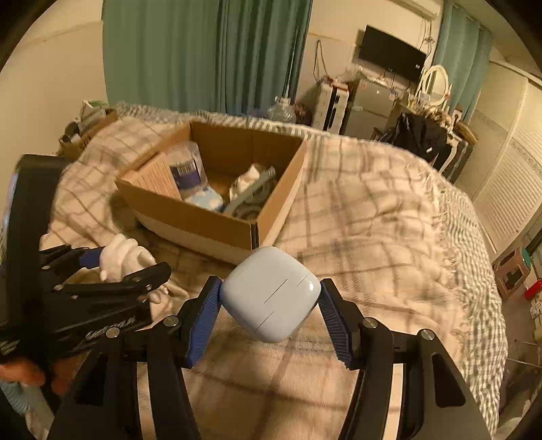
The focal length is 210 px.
### Would the case at x=271, y=293 go between two walls 0.8 inches apart?
Nope.

### How far does the case at x=271, y=293 lie from the point of view of this shot?
It's roughly 4.0 inches from the lens.

